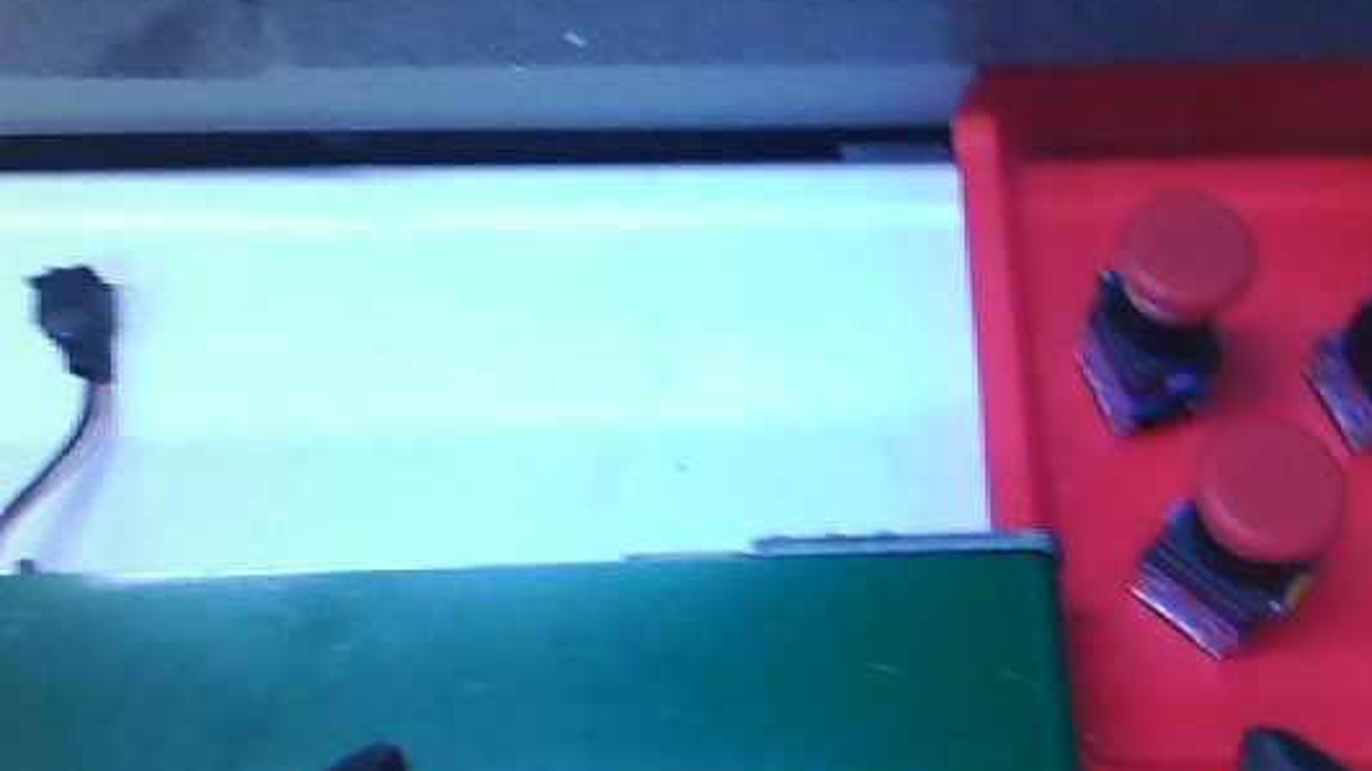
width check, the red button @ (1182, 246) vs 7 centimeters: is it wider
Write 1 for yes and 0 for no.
0
